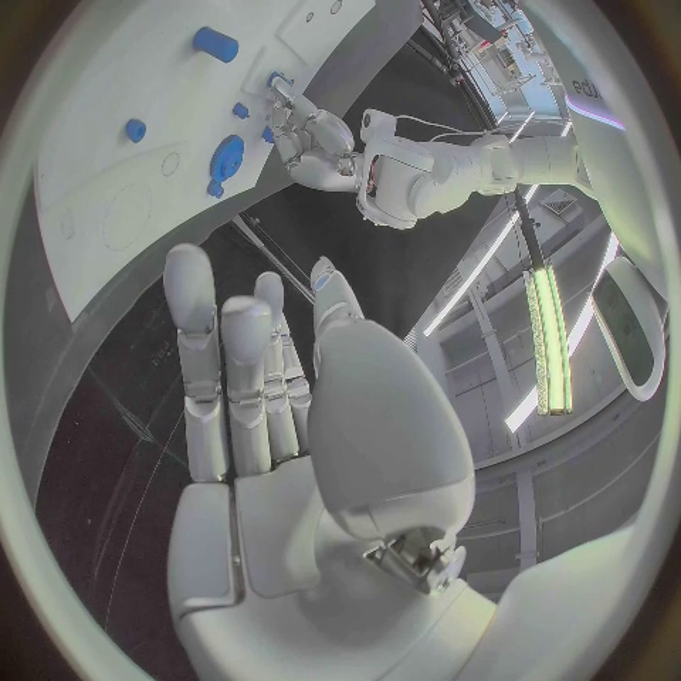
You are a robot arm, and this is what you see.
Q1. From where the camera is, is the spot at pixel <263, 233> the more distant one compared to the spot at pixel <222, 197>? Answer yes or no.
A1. yes

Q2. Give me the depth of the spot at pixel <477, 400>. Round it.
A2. 82in

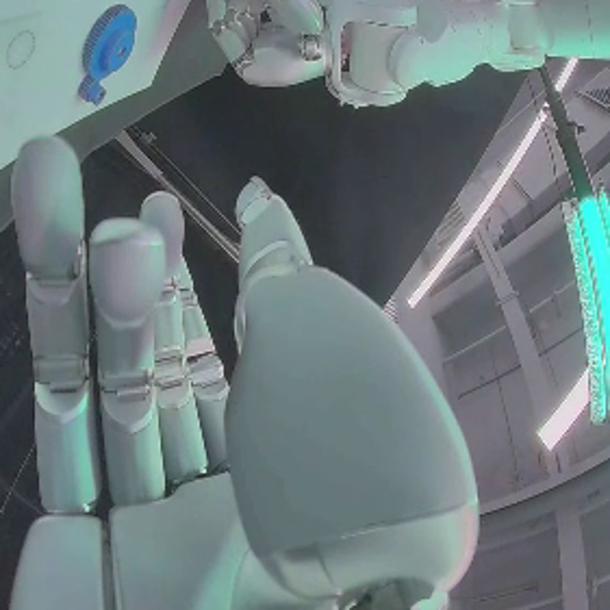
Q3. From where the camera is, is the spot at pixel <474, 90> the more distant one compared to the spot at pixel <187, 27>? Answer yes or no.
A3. yes

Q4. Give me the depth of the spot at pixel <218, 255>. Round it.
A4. 33in

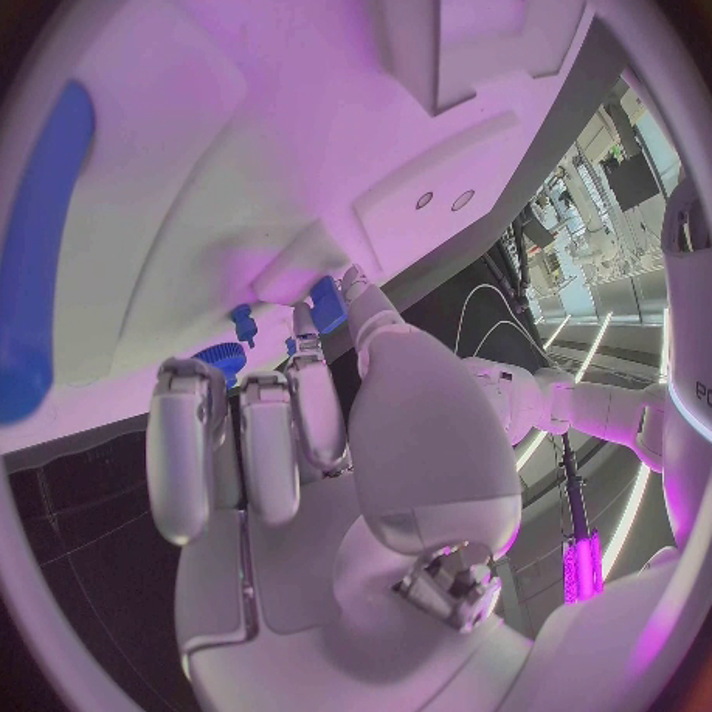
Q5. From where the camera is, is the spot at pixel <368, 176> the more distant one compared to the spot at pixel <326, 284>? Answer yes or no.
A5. no

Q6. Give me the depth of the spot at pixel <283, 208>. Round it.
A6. 3in

